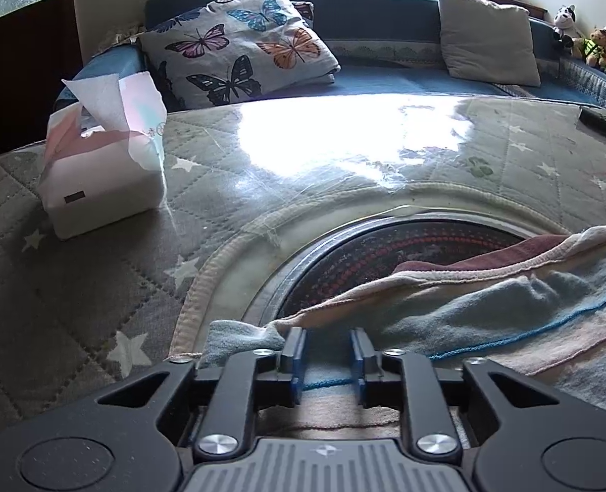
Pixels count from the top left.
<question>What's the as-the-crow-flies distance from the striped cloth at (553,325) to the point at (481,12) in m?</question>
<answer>1.915 metres</answer>
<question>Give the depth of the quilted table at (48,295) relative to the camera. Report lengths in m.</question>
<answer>0.193 metres</answer>
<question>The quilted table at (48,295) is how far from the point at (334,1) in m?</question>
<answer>1.682 metres</answer>
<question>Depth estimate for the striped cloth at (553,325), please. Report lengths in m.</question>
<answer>0.174 metres</answer>
